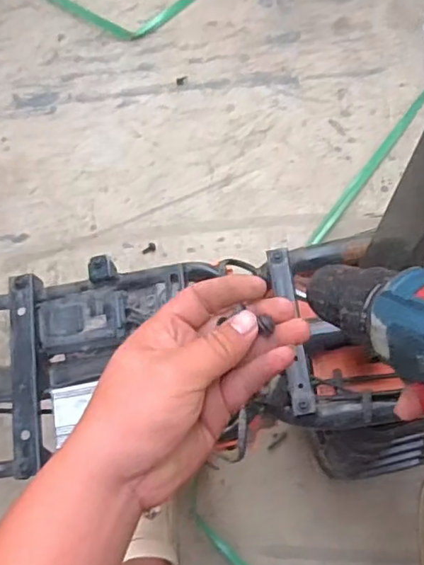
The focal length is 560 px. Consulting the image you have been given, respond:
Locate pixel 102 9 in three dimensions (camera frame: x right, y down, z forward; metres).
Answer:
(-0.205, -0.520, 1.178)

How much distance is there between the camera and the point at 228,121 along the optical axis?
1.063 m

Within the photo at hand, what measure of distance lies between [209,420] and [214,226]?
2.251ft

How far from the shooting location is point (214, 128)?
1062 millimetres

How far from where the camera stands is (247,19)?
114.1cm

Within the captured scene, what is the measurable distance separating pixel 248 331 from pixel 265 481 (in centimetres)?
55.7

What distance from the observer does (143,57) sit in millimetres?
1135

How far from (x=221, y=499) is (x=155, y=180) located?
55.8 cm

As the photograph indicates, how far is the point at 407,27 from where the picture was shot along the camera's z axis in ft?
3.792

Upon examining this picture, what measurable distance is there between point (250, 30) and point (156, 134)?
0.283 m

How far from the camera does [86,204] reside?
102.2 centimetres

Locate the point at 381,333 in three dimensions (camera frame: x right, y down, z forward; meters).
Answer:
(0.088, 0.027, 0.283)

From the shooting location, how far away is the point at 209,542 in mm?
786

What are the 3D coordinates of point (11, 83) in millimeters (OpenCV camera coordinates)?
(-367, -362, 1128)

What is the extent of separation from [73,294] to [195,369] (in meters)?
0.399

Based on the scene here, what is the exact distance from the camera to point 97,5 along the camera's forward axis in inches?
46.67

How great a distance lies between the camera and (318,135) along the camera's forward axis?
1.059m

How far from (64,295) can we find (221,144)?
1.631 feet
